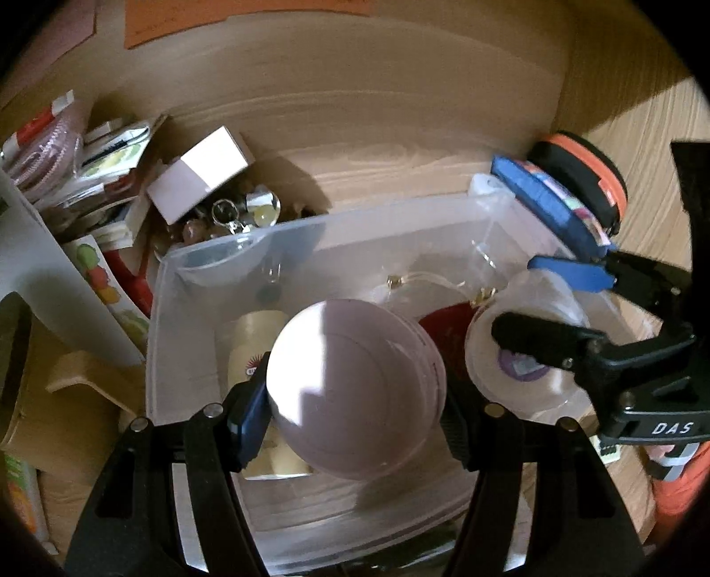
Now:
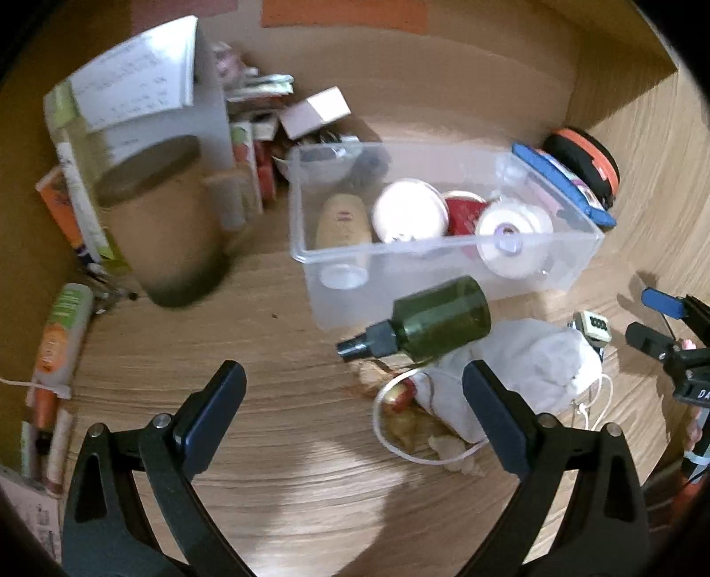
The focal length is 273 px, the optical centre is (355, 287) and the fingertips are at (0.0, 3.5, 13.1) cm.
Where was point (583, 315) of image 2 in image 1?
[593, 445]
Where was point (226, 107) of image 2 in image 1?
[49, 227]
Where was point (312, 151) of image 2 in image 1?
[197, 252]
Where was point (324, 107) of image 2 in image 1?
[210, 165]
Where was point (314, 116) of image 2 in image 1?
[197, 183]
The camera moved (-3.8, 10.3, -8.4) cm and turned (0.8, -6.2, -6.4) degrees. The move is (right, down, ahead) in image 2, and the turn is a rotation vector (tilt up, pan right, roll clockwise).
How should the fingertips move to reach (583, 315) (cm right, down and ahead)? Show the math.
Match in image 1: (593, 445)
Lens distortion: too large to triangulate
Depth ≈ 17.4 cm
Right of the camera ≈ 19.9 cm
Down from the camera ≈ 2.4 cm
Offset = (right, down, depth) - fingertips = (19.9, 2.4, 17.4) - (0.0, 3.5, 13.1) = (19.9, -1.1, 4.3) cm
If I closed now, would that point be between the fingertips? no
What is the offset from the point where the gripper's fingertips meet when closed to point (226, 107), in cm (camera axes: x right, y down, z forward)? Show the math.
Match in image 1: (49, 227)
Lens distortion: too large to triangulate
Depth ≈ 16.9 cm
Right of the camera ≈ -10.6 cm
Down from the camera ≈ -14.8 cm
Offset = (right, down, depth) - fingertips = (-10.6, -14.8, 16.9) - (0.0, 3.5, 13.1) = (-10.6, -18.3, 3.8) cm
If I closed now, would that point be between the fingertips? no
